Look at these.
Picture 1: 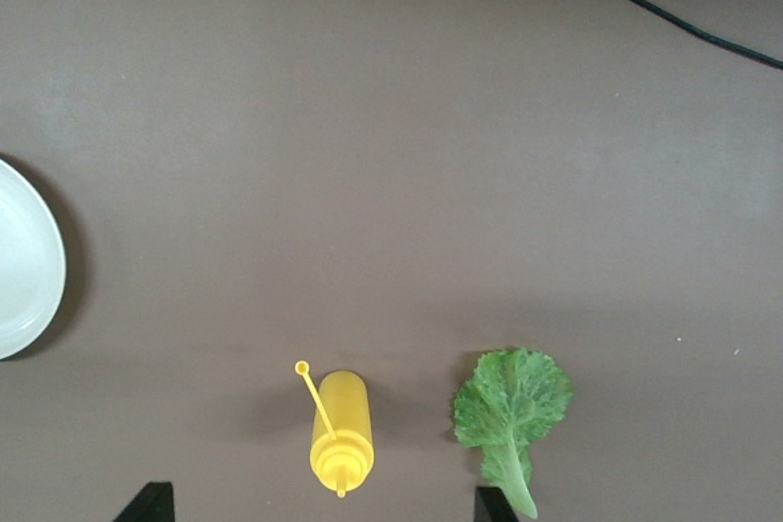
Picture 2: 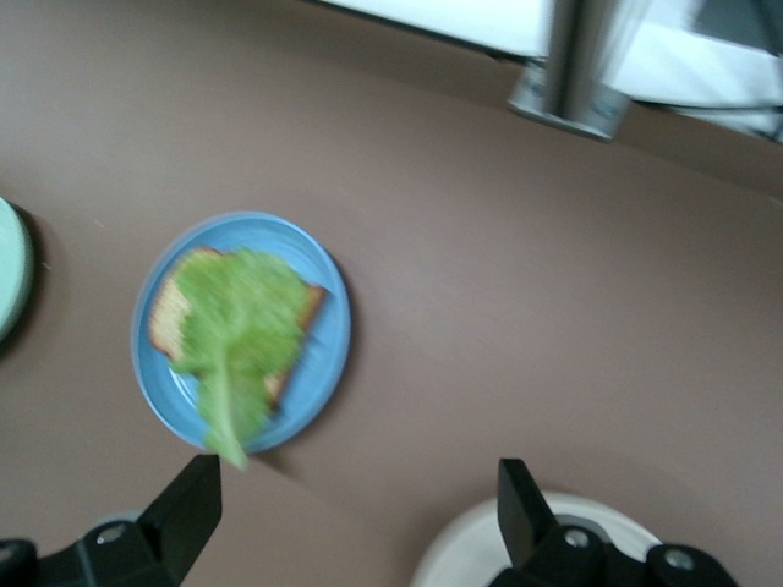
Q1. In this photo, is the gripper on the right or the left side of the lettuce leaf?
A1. Right

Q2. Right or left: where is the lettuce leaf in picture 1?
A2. Right

